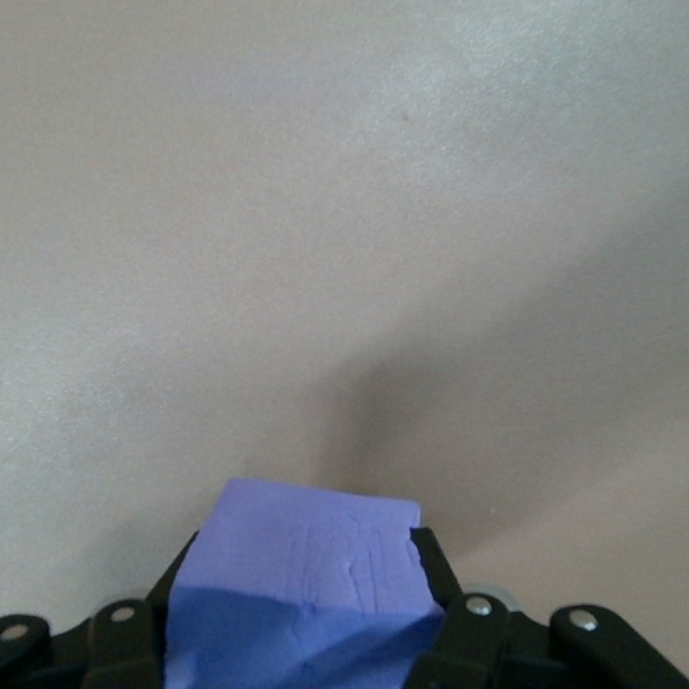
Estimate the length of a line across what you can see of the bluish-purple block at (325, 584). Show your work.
Real span: about 5.6 cm
Endpoints: (174, 584), (425, 584)
Span in pixels = 425 - 174 = 251 px
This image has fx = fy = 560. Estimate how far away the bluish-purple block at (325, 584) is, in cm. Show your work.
Depth = focal length * real span / span in pixels = 560 * 5.6 / 251 = 12.5 cm
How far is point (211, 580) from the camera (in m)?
0.12
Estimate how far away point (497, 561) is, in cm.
22.7
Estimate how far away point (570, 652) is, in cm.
9.8
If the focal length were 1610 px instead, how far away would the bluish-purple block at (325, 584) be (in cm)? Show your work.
Depth = focal length * real span / span in pixels = 1610 * 5.6 / 251 = 35.9 cm
